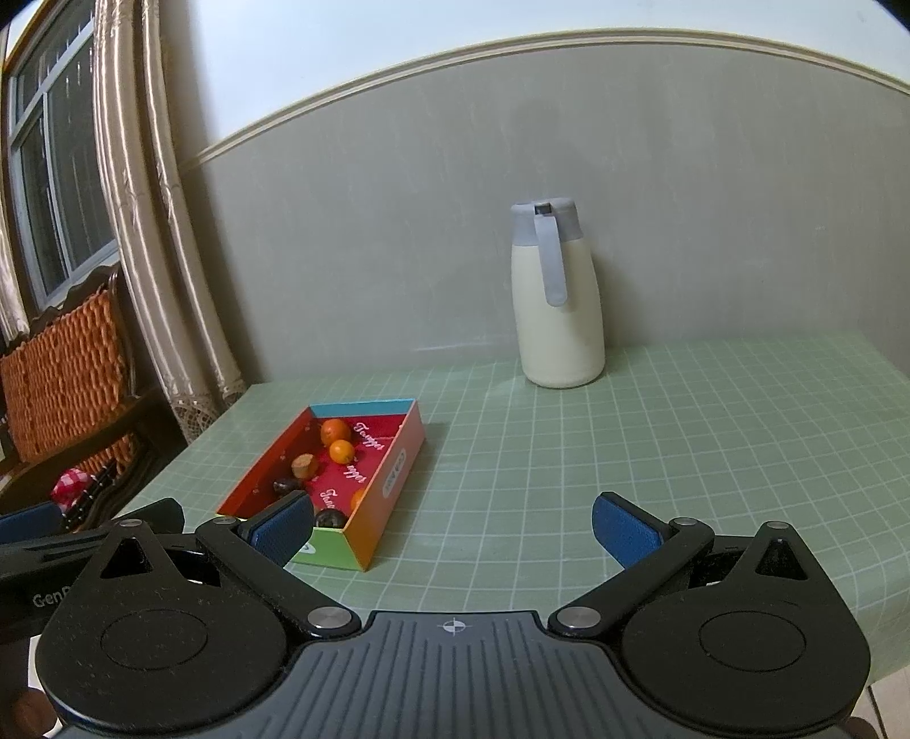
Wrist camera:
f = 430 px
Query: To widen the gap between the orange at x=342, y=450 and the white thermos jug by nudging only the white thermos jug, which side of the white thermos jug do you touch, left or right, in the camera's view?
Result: Left
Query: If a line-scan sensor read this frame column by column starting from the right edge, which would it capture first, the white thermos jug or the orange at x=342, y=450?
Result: The white thermos jug
